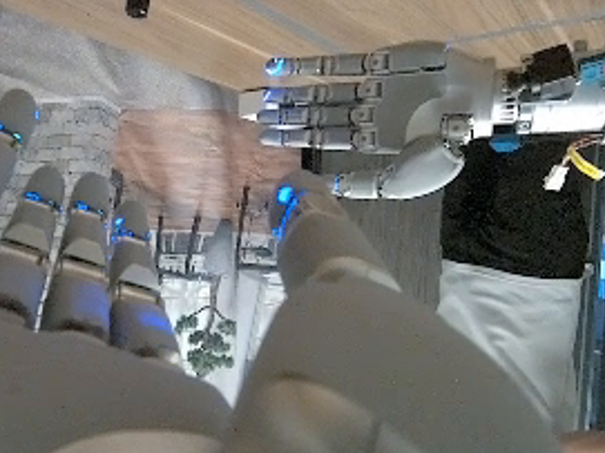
[INFO] the surface at (373, 85) vs the surface at (519, 255) farther: surface at (519, 255)
[INFO] the surface at (557, 358) minus the surface at (590, 23) depth (cm): 75
[INFO] the surface at (293, 3) depth estimate (cm): 57
[INFO] the surface at (550, 273) camera range (cm): 139
[INFO] distance from camera to the surface at (539, 47) (cm): 72
